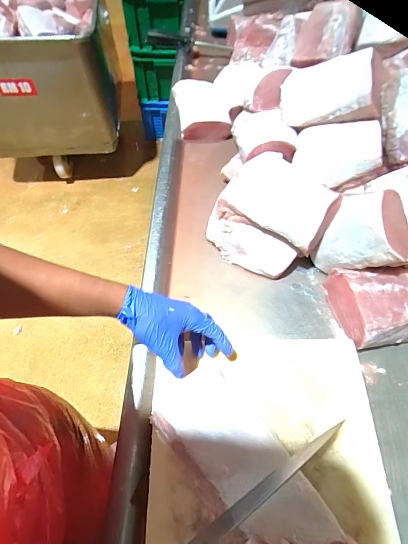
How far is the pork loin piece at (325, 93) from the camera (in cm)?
58.6
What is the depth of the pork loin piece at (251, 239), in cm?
57.9
